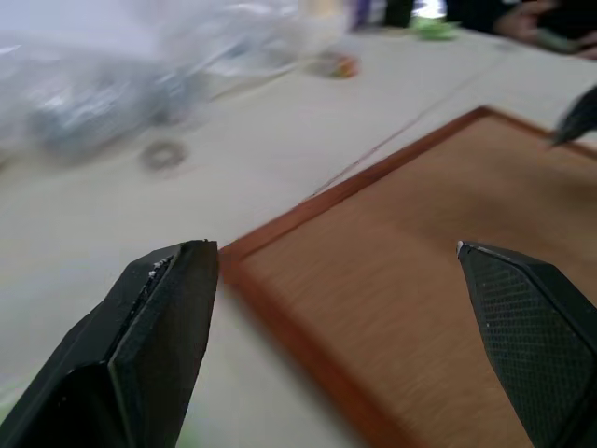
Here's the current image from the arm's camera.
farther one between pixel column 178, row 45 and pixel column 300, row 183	Pixel column 178, row 45.
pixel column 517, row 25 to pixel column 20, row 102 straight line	102.6 centimeters.
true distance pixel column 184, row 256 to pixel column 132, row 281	1.3 centimeters.
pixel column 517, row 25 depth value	87.3 centimeters.
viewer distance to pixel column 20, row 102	32.7 centimeters.
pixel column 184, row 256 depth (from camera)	8.0 centimeters.
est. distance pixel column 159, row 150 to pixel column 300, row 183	15.8 centimeters.
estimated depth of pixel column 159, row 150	38.5 centimeters.
